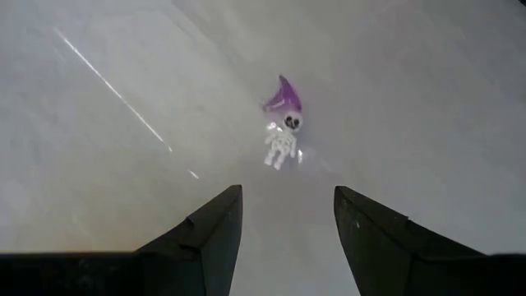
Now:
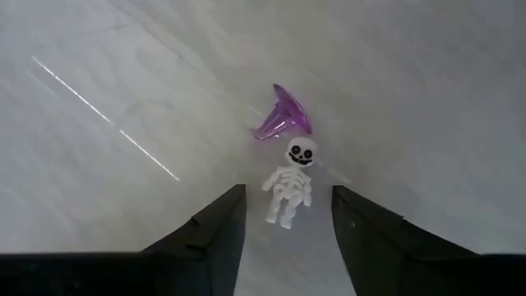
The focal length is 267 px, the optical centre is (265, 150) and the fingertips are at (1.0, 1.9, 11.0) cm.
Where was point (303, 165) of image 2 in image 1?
[292, 130]
